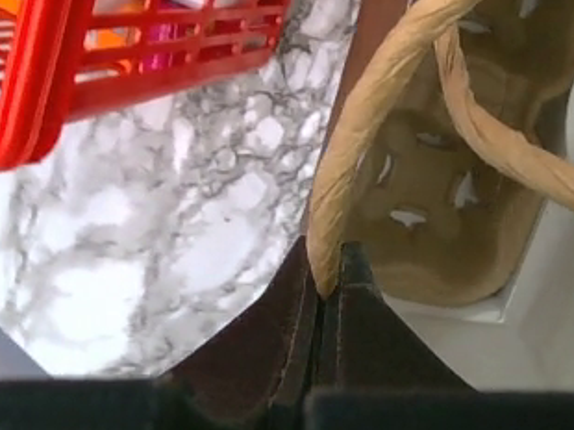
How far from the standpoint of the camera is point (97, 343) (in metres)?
0.609

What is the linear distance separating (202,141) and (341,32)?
0.434ft

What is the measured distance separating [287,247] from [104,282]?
169mm

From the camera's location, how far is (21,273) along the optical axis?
0.635m

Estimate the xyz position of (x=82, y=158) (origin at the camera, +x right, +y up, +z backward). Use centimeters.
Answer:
(-15.8, 4.5, -58.1)

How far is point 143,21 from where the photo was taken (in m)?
0.327

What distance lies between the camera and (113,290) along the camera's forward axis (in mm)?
591

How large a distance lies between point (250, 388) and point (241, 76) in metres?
0.440

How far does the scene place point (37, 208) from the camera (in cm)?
61.3

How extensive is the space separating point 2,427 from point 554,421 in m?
0.025

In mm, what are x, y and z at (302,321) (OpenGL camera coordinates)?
(2, -14, -100)

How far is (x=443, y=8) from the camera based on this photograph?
98mm

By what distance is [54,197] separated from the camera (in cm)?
60.2

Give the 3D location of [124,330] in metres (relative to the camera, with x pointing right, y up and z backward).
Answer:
(-0.126, -0.090, -0.593)

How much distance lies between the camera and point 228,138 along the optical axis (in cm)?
51.6

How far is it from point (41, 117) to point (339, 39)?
0.236m

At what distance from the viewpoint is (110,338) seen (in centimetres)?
60.2
